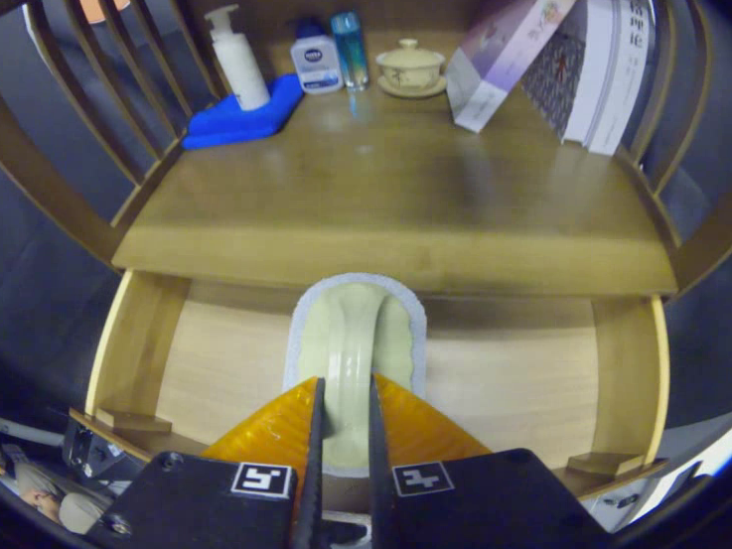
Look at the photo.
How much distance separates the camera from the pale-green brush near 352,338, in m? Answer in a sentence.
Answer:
From where the picture was taken, the pale-green brush near 352,338 is about 0.138 metres away.
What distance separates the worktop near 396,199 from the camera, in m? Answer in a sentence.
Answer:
From where the picture was taken, the worktop near 396,199 is about 0.245 metres away.
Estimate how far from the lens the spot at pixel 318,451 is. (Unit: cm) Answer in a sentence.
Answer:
Measured from the camera, the spot at pixel 318,451 is 8.4 centimetres away.
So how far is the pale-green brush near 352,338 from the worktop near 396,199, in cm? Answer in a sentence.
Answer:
The 3D distance between the pale-green brush near 352,338 and the worktop near 396,199 comes to 15.0 centimetres.
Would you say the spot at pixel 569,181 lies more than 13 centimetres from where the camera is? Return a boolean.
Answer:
True
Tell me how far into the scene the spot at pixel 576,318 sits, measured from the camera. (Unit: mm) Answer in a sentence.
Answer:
The depth of the spot at pixel 576,318 is 291 millimetres.
